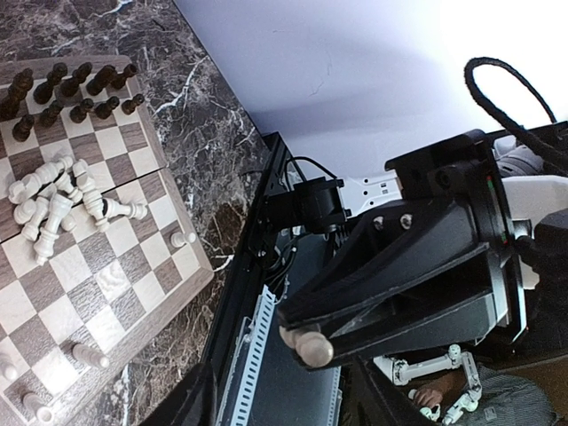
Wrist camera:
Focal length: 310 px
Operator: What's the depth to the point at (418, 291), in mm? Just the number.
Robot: 109
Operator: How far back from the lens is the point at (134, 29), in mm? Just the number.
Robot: 334
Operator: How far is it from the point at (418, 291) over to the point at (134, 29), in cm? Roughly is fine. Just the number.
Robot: 44
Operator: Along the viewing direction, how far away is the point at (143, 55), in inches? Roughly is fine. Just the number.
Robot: 14
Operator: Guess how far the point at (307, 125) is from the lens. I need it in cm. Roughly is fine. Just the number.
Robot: 65
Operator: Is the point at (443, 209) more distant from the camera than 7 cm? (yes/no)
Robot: yes
